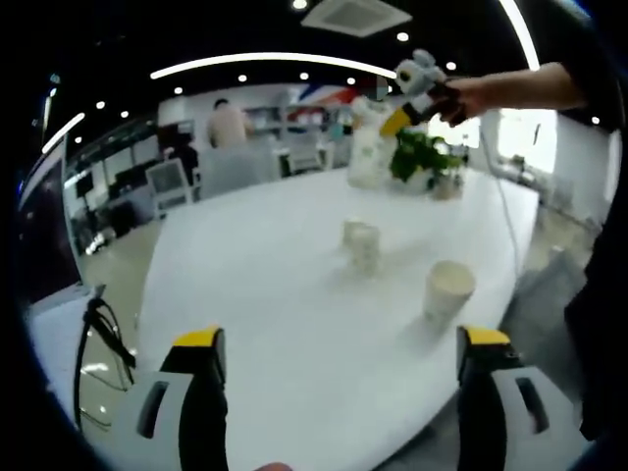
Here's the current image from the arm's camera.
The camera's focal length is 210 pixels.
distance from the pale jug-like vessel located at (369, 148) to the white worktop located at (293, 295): 28.3 centimeters
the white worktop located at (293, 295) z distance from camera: 37.4 centimeters
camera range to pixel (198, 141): 271.6 centimeters
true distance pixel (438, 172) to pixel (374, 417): 89.6 centimeters
